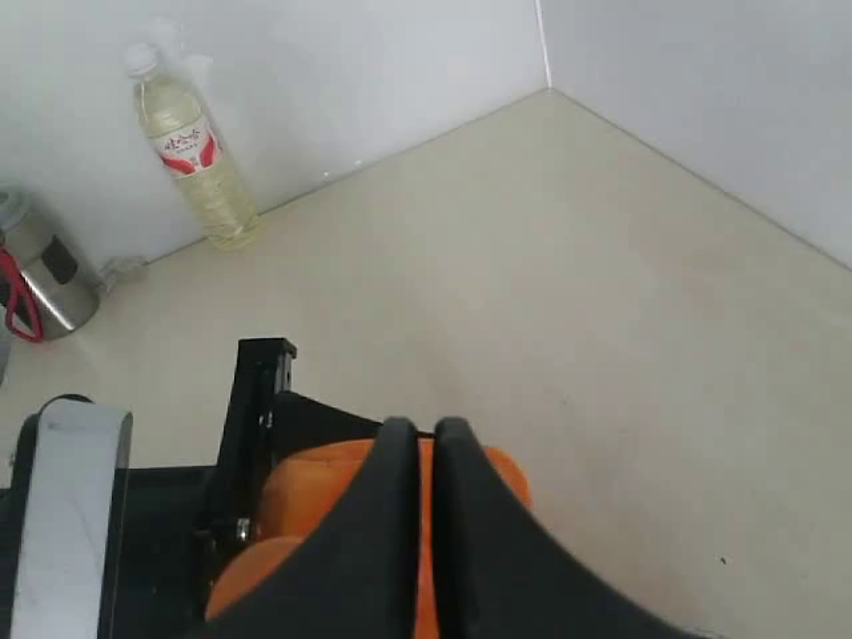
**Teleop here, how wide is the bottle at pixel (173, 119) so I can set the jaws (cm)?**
5.9

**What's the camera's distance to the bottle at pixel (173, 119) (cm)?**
65.3

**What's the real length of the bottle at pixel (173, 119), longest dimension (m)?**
0.225

